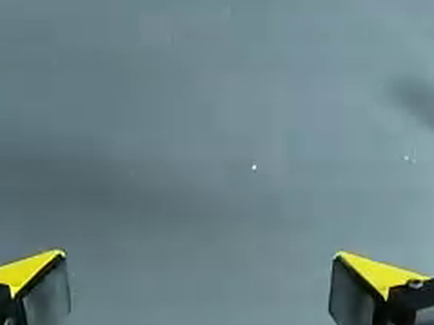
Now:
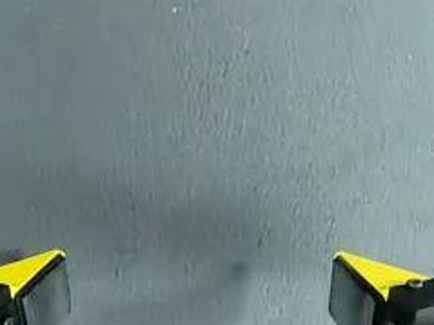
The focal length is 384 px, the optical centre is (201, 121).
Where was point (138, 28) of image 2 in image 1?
out of view
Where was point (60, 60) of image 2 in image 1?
out of view
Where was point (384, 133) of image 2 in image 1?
out of view
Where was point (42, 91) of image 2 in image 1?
out of view
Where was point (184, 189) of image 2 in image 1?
out of view
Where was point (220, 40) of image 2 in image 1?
out of view
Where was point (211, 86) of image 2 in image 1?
out of view
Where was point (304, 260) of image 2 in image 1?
out of view
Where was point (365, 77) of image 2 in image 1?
out of view
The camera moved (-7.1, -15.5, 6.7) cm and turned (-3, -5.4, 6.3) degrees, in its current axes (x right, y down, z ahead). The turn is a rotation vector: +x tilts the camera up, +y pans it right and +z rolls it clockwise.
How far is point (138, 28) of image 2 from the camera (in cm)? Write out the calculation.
In image 1: out of view, so can't triangulate
Estimated depth ≈ 12.6 cm
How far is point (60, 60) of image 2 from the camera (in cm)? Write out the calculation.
In image 1: out of view, so can't triangulate
Estimated depth ≈ 12.5 cm
